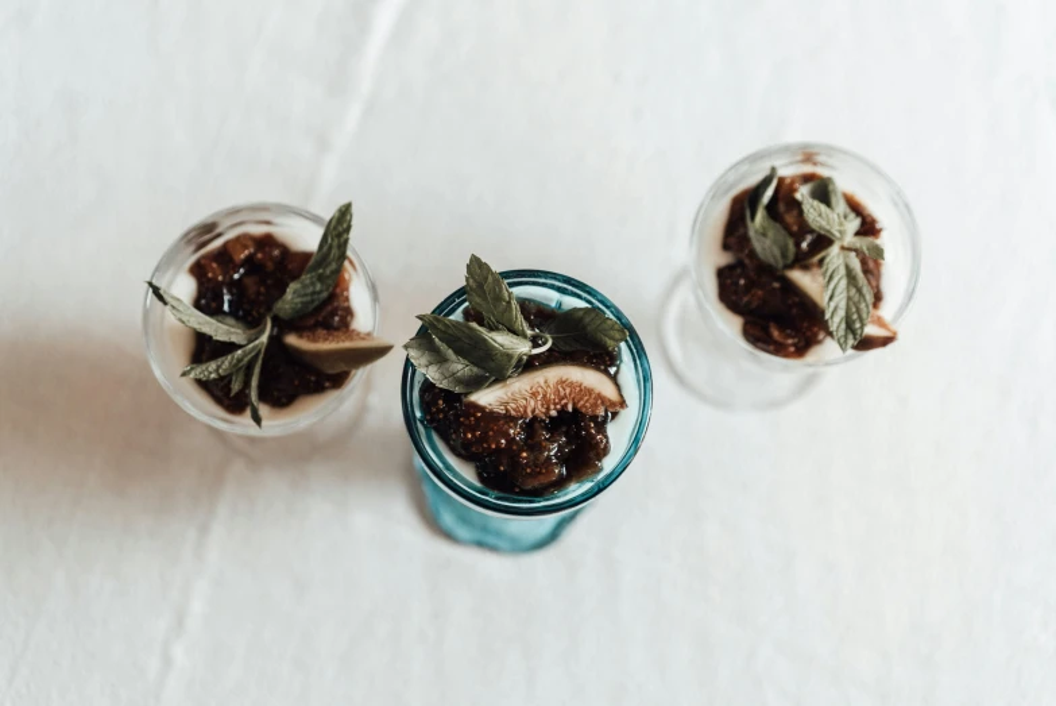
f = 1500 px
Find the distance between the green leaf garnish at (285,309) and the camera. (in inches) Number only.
20.1
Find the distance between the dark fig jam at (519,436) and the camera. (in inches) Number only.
18.8
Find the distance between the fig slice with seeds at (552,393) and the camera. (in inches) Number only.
18.9
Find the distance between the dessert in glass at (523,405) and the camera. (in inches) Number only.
18.8
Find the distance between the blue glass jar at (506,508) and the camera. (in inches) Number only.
19.0
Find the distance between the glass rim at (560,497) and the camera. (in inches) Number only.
19.1
